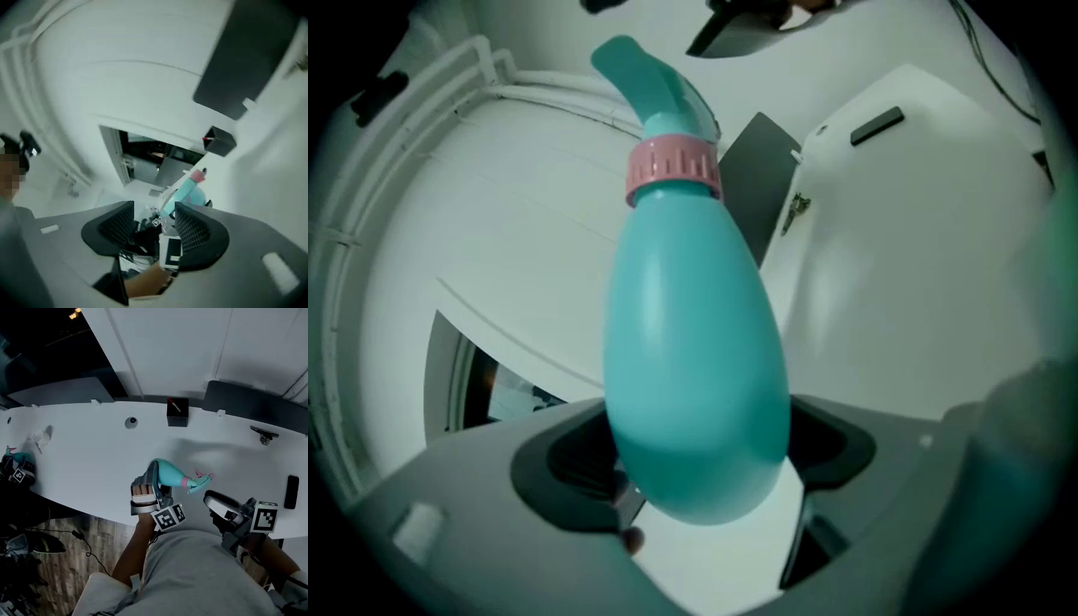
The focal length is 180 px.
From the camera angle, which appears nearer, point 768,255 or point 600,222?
point 768,255

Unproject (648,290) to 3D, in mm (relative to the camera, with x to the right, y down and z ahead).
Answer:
(-16, -6, 62)

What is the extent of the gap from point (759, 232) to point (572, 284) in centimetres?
60.8

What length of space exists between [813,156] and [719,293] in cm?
77.0

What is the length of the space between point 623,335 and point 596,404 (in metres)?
0.045

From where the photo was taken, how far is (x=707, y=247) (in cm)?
6.4

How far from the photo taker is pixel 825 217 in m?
0.325

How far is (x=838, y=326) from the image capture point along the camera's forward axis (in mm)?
218

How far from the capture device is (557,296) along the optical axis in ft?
1.694

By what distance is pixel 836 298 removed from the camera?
239 mm

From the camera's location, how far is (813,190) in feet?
1.310

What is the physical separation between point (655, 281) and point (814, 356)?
26.7cm

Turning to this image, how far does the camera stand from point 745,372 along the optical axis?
61mm

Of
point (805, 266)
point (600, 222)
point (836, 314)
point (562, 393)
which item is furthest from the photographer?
point (600, 222)

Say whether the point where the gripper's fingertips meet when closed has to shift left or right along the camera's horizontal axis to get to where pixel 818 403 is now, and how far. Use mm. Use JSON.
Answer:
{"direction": "right", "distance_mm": 54}

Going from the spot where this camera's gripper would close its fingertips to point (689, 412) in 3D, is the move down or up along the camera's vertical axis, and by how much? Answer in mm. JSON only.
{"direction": "up", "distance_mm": 18}

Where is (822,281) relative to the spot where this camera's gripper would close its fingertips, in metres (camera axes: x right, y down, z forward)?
(0.211, -0.097, 0.167)

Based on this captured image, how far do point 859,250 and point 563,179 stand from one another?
0.920 metres

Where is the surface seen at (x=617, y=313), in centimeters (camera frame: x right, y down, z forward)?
(-3.0, 0.2, 6.6)

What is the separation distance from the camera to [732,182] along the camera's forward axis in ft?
1.406

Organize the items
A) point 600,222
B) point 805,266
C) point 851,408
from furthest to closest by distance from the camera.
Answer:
point 600,222 > point 805,266 > point 851,408

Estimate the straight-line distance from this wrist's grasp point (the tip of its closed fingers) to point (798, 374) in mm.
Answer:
205

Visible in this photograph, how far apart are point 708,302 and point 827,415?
2.84 inches

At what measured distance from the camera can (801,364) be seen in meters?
0.249

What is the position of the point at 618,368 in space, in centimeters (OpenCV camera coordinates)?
(-2.9, 2.3, 6.4)

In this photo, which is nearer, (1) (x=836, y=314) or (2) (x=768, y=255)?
(1) (x=836, y=314)

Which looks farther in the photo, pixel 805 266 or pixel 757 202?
pixel 757 202
